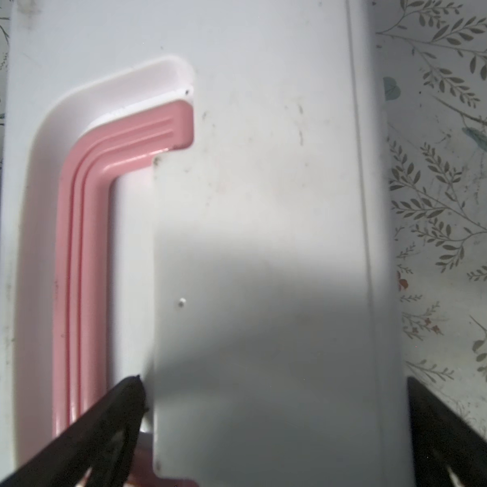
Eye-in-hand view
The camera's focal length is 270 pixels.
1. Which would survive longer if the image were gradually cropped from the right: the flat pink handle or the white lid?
the flat pink handle
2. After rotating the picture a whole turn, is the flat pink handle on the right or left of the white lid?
left
